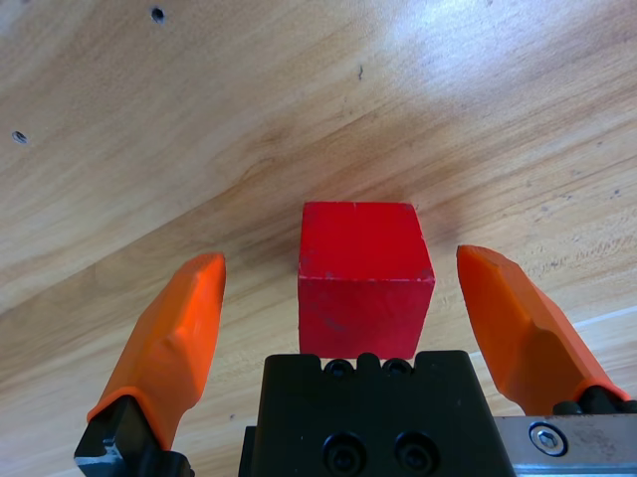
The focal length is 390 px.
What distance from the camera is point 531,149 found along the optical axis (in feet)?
0.424

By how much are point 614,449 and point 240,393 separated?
201 millimetres

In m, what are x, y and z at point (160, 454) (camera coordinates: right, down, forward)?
(-0.033, 0.045, 0.081)

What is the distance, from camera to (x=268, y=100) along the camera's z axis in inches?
4.79

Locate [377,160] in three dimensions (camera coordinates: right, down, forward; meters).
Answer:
(0.020, -0.028, 0.133)

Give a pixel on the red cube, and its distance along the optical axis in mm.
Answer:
(365, 279), 108 mm

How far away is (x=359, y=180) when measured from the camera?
0.138 m

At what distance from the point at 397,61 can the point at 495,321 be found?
0.263ft

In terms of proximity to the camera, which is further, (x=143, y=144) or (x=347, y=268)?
(x=143, y=144)

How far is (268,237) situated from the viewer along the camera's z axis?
0.512 ft

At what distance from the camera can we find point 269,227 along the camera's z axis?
0.501 ft

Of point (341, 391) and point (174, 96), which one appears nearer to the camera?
point (341, 391)

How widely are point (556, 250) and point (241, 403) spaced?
19.2 cm

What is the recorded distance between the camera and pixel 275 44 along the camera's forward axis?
0.365 ft

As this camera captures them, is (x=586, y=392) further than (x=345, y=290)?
No

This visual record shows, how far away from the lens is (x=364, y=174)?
137 mm

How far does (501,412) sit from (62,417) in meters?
0.283

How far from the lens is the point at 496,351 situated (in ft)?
0.360
